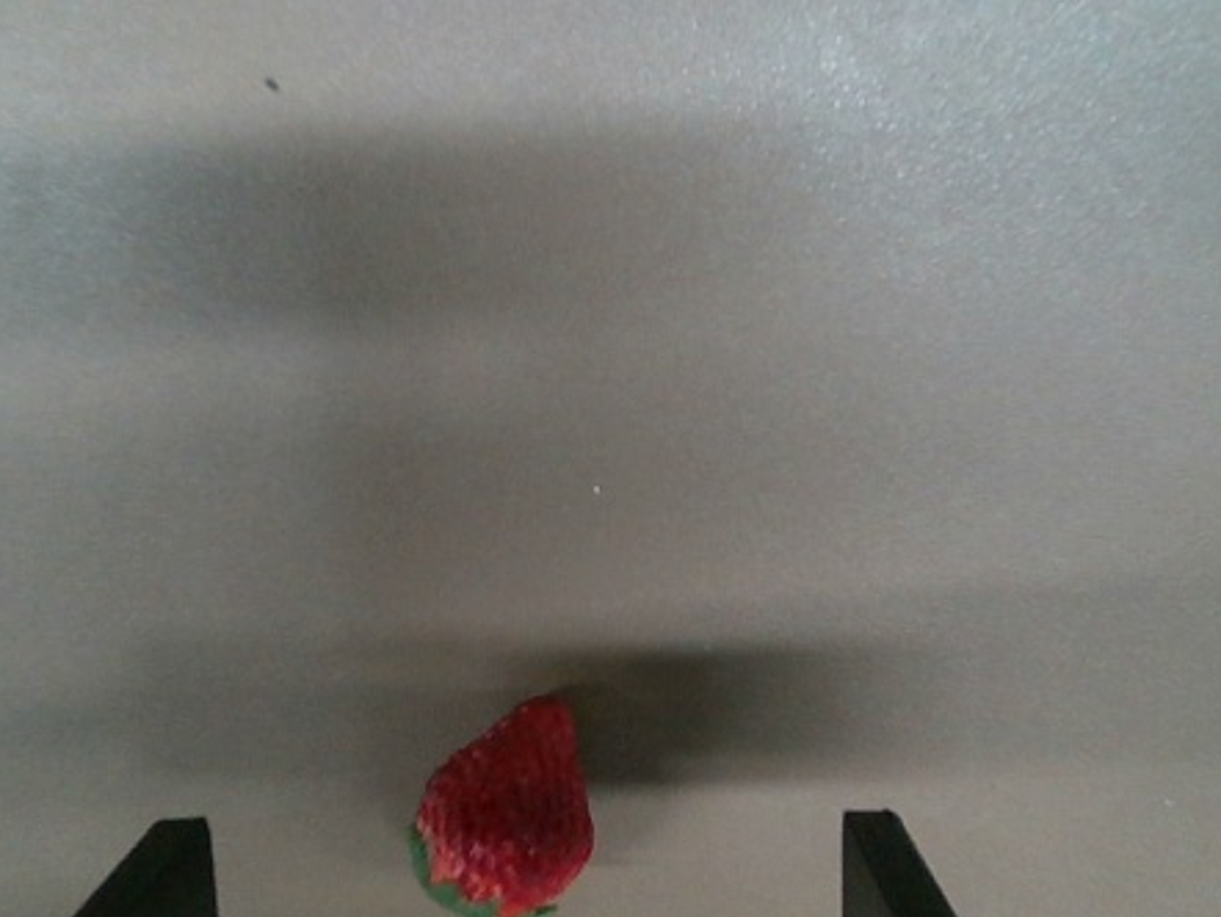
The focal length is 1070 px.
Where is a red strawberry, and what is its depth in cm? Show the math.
Location: (504, 829)
Edge pixels: (413, 830), (587, 799)
Size in pixels = √((587 − 413)² + (830 − 799)²) = 177 px
Actual size ≈ 3.0 cm
Distance = focal length × actual size ÷ size in pixels = 1070 × 3.0 ÷ 177 = 18.1 cm
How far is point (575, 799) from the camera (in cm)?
18.6
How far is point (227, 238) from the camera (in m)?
0.178
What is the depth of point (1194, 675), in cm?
18.9
